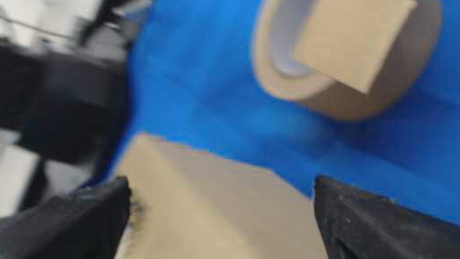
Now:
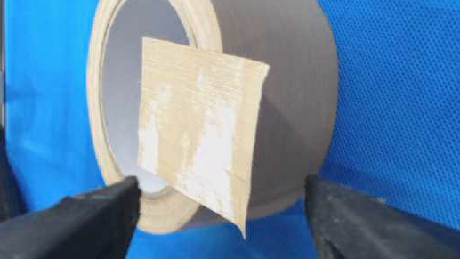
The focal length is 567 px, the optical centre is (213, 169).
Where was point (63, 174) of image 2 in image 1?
[183, 84]
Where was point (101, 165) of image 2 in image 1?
[257, 58]
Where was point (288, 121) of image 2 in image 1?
[400, 52]
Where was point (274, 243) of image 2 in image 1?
[355, 137]
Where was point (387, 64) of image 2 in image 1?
out of view
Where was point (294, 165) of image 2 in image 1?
[391, 83]
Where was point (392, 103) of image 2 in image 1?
out of view
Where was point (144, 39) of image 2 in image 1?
out of view
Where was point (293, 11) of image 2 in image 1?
out of view
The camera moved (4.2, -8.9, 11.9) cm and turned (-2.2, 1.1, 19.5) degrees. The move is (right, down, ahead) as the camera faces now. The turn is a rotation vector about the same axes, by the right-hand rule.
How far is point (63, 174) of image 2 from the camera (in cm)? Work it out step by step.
In image 1: (183, 84)
Lens distortion: small
With the camera's turn undone = (183, 84) rotated by (2.2, -1.1, -19.5) degrees = (141, 79)
Disparity in y = 79 - 174 = -95 px
Pixels from centre = 79 - 169 = -90 px
Depth = (focal length · move down - pixels from centre · move ahead) / disparity = (567 · (-8.9) - (-90) · 11.9) / (-95) = (-5046.3 - (-1071)) / (-95) = -3975.3 / (-95) = 41.8 cm
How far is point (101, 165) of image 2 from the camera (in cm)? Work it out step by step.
In image 1: (257, 58)
Lens distortion: small
With the camera's turn undone = (257, 58) rotated by (2.2, -1.1, -19.5) degrees = (203, 29)
Disparity in y = 29 - 165 = -136 px
Pixels from centre = 29 - 169 = -140 px
Depth = (focal length · move down - pixels from centre · move ahead) / disparity = (567 · (-8.9) - (-140) · 11.9) / (-136) = (-5046.3 - (-1666)) / (-136) = -3380.3 / (-136) = 24.9 cm
